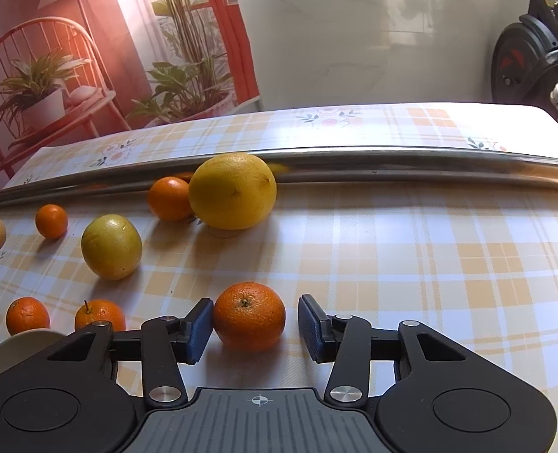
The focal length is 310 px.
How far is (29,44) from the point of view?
0.52m

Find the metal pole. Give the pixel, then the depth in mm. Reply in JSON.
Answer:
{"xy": [394, 159], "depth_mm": 216}

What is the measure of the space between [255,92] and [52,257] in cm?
100.7

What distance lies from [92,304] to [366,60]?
1.30 m

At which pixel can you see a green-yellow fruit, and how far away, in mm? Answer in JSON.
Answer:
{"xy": [110, 245], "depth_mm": 185}

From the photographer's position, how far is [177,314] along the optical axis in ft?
0.60

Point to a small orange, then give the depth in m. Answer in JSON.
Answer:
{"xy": [170, 198], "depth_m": 0.225}

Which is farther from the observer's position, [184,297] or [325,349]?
[184,297]

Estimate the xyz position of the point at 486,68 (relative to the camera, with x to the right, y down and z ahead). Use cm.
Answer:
(92.1, -68.6, 98.6)

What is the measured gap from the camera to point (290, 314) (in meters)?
0.17

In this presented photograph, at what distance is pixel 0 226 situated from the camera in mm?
136

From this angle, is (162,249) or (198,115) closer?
(162,249)

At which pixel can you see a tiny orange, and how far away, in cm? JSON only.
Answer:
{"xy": [52, 221], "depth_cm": 24.4}

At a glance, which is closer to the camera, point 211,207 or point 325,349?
point 325,349

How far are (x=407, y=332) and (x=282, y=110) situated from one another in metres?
0.33

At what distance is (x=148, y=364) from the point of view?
0.219ft

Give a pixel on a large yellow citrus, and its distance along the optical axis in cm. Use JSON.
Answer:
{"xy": [232, 190], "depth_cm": 18.9}

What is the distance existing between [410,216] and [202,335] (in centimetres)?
15.9

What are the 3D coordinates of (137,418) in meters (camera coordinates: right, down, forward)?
(-0.026, 0.037, 0.046)

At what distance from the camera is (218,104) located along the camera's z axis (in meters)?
1.01

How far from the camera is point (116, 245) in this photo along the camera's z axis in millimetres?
186

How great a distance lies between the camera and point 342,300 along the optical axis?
0.17 metres
